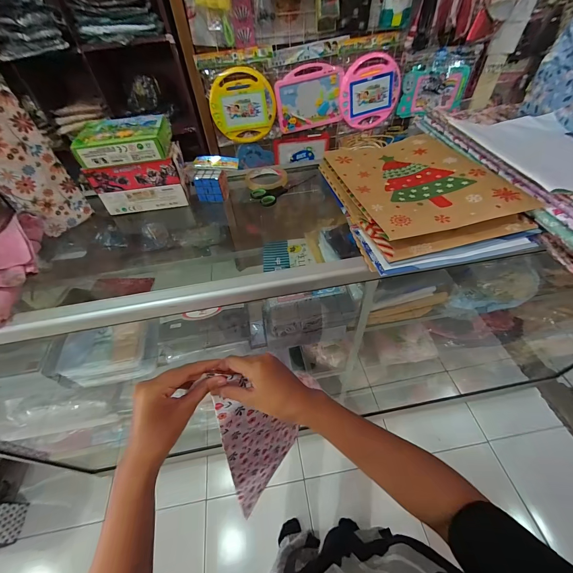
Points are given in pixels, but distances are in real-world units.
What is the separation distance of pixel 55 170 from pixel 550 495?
6.571ft

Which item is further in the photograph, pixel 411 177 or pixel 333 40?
pixel 333 40

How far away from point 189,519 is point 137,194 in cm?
114.3

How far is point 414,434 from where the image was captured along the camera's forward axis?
1208mm

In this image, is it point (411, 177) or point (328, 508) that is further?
point (328, 508)

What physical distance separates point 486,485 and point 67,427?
1.487m

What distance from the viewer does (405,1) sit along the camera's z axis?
0.991 m

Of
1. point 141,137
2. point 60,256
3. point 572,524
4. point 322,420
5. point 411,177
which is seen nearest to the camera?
point 322,420

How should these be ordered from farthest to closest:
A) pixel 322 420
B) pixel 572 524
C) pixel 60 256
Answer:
pixel 60 256, pixel 572 524, pixel 322 420

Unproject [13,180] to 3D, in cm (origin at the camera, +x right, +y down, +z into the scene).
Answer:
(-44.5, -17.3, 44.4)

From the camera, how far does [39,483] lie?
3.814 feet

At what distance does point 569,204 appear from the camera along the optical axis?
40.6 centimetres

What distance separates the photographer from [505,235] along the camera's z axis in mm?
429

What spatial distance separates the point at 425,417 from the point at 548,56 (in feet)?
4.111

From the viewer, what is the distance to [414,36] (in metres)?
1.071

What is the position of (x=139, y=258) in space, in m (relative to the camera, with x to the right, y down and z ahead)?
(-1.008, -0.188, 1.866)

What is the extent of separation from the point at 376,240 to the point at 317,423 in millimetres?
286

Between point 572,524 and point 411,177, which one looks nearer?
point 411,177

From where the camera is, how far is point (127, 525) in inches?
10.33

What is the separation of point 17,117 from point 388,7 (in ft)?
4.069

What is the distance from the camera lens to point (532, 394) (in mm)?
1279

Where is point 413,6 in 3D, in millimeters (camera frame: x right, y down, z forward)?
(468, -1029, 1003)

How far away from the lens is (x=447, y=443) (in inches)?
46.11
